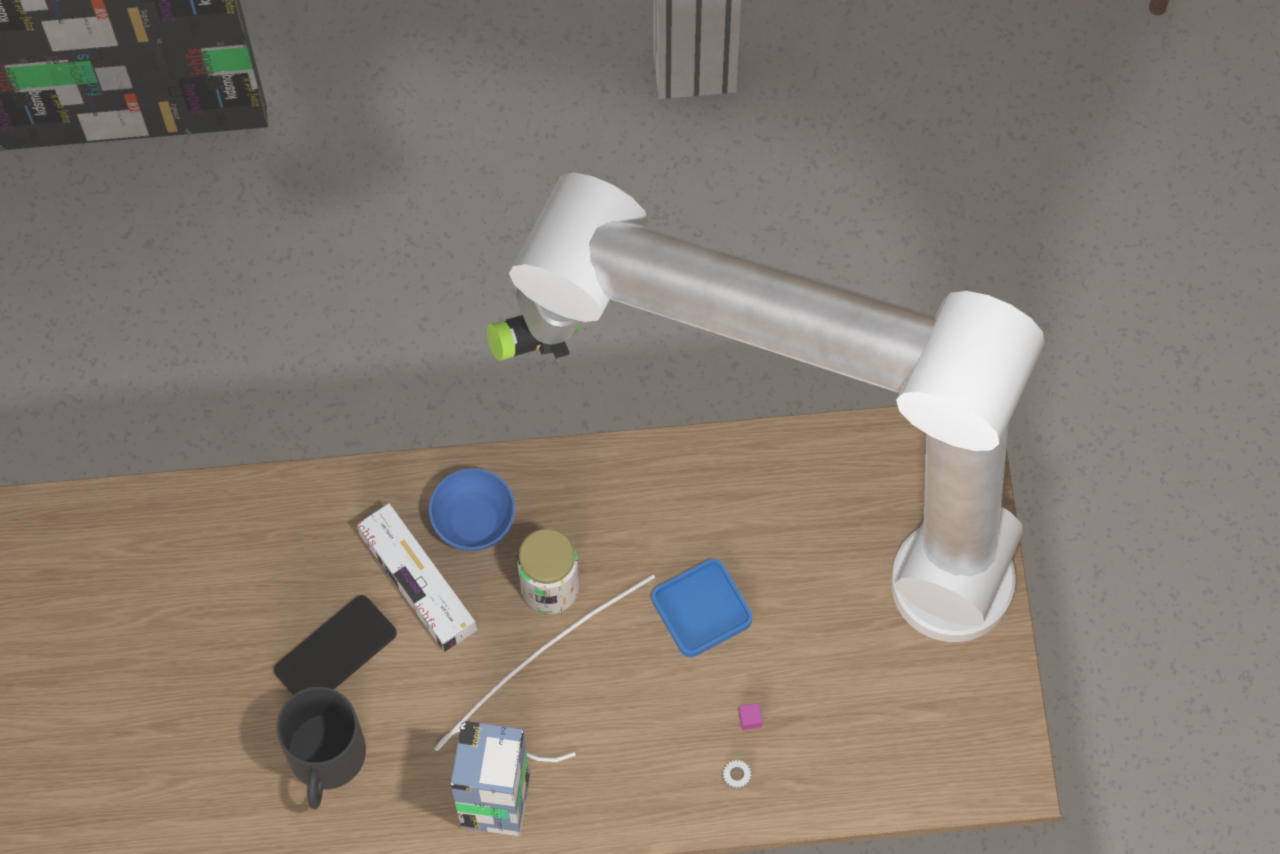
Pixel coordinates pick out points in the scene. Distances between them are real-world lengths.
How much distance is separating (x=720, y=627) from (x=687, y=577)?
0.238ft

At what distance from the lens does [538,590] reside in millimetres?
3481

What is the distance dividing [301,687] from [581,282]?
0.662m

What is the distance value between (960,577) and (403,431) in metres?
1.412

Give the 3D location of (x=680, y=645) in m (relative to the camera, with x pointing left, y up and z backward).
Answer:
(-0.047, -0.255, -3.533)

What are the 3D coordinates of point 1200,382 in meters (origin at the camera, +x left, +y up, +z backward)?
(-0.860, 0.068, -4.642)

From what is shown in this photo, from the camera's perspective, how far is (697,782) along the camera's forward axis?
11.447 ft

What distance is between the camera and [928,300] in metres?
4.694

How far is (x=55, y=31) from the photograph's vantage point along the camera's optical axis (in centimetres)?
446.0

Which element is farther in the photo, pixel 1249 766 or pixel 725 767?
pixel 1249 766

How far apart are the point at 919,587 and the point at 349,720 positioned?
2.219ft

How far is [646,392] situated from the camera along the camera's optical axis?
464.0cm

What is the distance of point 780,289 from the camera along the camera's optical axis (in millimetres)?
3078

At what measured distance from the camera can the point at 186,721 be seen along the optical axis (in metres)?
3.518

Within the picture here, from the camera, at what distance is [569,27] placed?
487.2 centimetres

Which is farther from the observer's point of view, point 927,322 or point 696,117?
point 696,117

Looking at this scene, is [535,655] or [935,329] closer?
[935,329]
